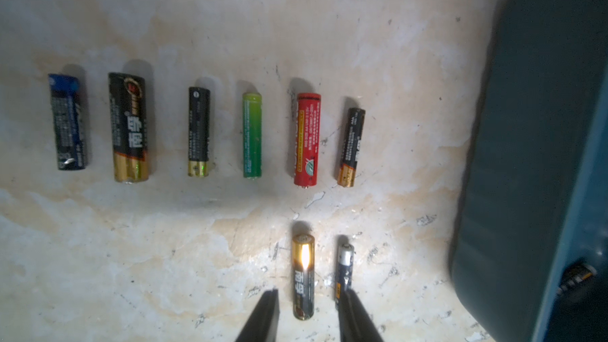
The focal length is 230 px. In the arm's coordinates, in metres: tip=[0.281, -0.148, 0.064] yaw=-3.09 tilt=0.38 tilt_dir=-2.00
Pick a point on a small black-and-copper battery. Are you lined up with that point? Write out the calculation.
Small black-and-copper battery: at (355, 114)
Spot straight below the gripper: (302, 253)
Error right in the image ~ 0.030 m
Error up in the image ~ 0.076 m
Image right, in the arm's axes = (cos(yaw), sin(yaw)) = (cos(-3.09), sin(-3.09)) = (-0.999, -0.052)
Image up, in the arm's axes = (-sin(yaw), cos(yaw)) = (0.052, -0.999)
Move = error right * image right + error up * image up = 0.030 * (-0.999, -0.052) + 0.076 * (0.052, -0.999) = (-0.026, -0.077) m
Goal = tip + move = (0.281, -0.148) + (-0.026, -0.077) = (0.255, -0.225) m
Length of the move = sqrt((-0.026)**2 + (-0.077)**2) = 0.081 m
Lined up (within 0.02 m)? 0.081 >= 0.02, so no
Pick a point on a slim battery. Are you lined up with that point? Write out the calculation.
Slim battery: at (64, 84)
Spot straight below the gripper: (302, 253)
Error right in the image ~ -0.110 m
Error up in the image ~ 0.087 m
Image right, in the arm's axes = (cos(yaw), sin(yaw)) = (cos(-3.09), sin(-3.09)) = (-0.999, -0.052)
Image up, in the arm's axes = (-sin(yaw), cos(yaw)) = (0.052, -0.999)
Move = error right * image right + error up * image up = -0.110 * (-0.999, -0.052) + 0.087 * (0.052, -0.999) = (0.114, -0.081) m
Goal = tip + move = (0.281, -0.148) + (0.114, -0.081) = (0.395, -0.229) m
Length of the move = sqrt(0.114**2 + (-0.081)**2) = 0.140 m
Lined up (within 0.02 m)? 0.140 >= 0.02, so no
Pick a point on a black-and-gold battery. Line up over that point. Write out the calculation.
Black-and-gold battery: at (199, 94)
Spot straight below the gripper: (302, 253)
Error right in the image ~ -0.051 m
Error up in the image ~ 0.084 m
Image right, in the arm's axes = (cos(yaw), sin(yaw)) = (cos(-3.09), sin(-3.09)) = (-0.999, -0.052)
Image up, in the arm's axes = (-sin(yaw), cos(yaw)) = (0.052, -0.999)
Move = error right * image right + error up * image up = -0.051 * (-0.999, -0.052) + 0.084 * (0.052, -0.999) = (0.055, -0.081) m
Goal = tip + move = (0.281, -0.148) + (0.055, -0.081) = (0.336, -0.229) m
Length of the move = sqrt(0.055**2 + (-0.081)**2) = 0.098 m
Lined up to begin with (within 0.02 m)? 0.098 >= 0.02, so no
